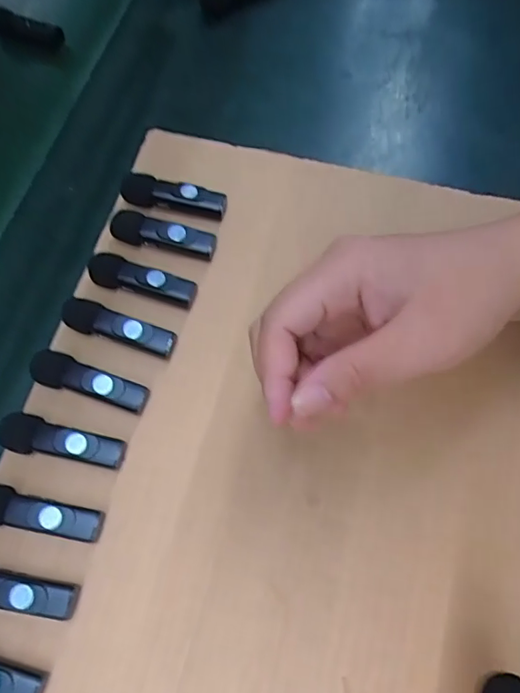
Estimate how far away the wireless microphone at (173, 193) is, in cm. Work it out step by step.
Edge pixels: (121, 186), (226, 207)
Real size parallel to the image plane: about 6.6 cm
Apparent size = sqrt((226 - 121)^2 + (207 - 186)^2) = 107 px
Focal length: about 530 px
Depth = focal length * real size / apparent size = 530 * 6.6 / 107 = 32.7 cm
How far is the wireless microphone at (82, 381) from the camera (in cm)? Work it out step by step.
Edge pixels: (30, 363), (148, 398)
Real size parallel to the image plane: about 6.5 cm
Apparent size = sqrt((148 - 30)^2 + (398 - 363)^2) = 123 px
Depth = focal length * real size / apparent size = 530 * 6.5 / 123 = 28.0 cm
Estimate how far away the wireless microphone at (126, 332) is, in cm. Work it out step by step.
Edge pixels: (63, 308), (175, 346)
Real size parallel to the image plane: about 6.5 cm
Apparent size = sqrt((175 - 63)^2 + (346 - 308)^2) = 118 px
Depth = focal length * real size / apparent size = 530 * 6.5 / 118 = 29.2 cm
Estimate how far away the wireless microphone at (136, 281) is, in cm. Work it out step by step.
Edge pixels: (88, 265), (197, 293)
Real size parallel to the image plane: about 6.5 cm
Apparent size = sqrt((197 - 88)^2 + (293 - 265)^2) = 113 px
Depth = focal length * real size / apparent size = 530 * 6.5 / 113 = 30.5 cm
